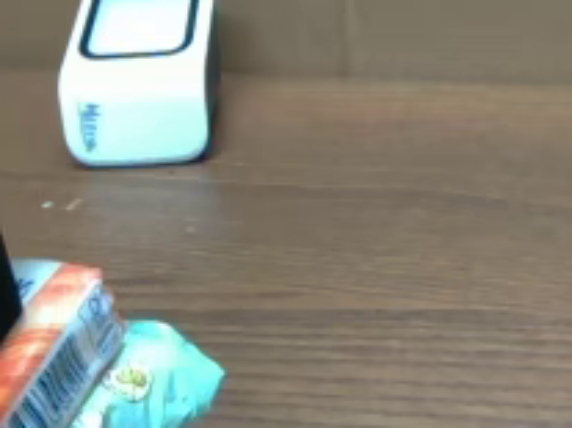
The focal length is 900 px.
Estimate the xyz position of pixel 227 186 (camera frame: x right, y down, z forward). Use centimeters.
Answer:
(-3.4, -1.7, 53.2)

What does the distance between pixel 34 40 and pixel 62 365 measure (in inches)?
22.39

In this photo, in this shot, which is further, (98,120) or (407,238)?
(98,120)

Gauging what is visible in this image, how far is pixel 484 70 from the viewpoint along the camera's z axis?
0.62m

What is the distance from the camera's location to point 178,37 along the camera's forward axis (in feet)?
1.81

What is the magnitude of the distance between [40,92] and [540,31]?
14.61 inches

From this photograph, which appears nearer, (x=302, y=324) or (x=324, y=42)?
(x=302, y=324)

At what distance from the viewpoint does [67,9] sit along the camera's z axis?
699mm

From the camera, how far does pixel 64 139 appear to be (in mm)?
604

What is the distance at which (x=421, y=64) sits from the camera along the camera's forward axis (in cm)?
63.3

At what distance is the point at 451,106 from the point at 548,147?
8.5cm

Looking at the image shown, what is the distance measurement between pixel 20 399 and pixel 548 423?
0.727 ft

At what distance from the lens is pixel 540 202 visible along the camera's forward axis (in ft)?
1.58

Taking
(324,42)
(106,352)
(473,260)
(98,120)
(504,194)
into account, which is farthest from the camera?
(324,42)

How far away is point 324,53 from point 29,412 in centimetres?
48.7

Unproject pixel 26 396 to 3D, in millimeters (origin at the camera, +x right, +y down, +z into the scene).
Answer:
(-55, 38, 198)

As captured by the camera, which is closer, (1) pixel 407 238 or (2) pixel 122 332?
(2) pixel 122 332

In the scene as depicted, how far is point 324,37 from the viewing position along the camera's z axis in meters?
0.64

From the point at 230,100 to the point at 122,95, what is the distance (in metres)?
0.12

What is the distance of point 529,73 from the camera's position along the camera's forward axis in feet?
2.00

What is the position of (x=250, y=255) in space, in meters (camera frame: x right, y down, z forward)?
(-0.018, 0.020, 0.466)

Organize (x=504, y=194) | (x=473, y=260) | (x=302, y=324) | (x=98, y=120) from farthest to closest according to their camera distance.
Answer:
(x=98, y=120) > (x=504, y=194) > (x=473, y=260) > (x=302, y=324)

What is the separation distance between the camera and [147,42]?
549 millimetres
